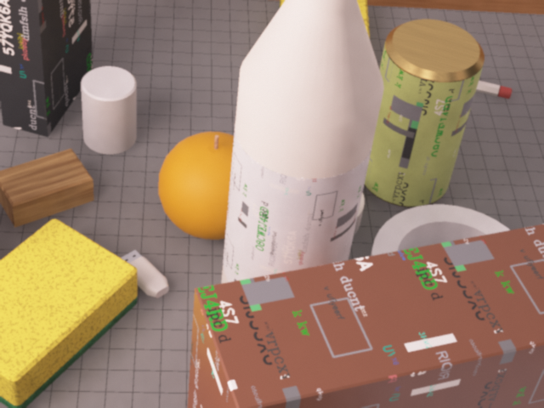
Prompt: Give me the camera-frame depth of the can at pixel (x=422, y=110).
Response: About 699 mm

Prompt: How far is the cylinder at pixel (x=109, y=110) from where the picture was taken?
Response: About 746 mm

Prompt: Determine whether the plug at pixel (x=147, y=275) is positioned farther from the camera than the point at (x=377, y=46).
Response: No

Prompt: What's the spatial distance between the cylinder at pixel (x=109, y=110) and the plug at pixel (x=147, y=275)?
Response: About 132 mm

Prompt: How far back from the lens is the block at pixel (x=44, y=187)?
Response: About 715 mm

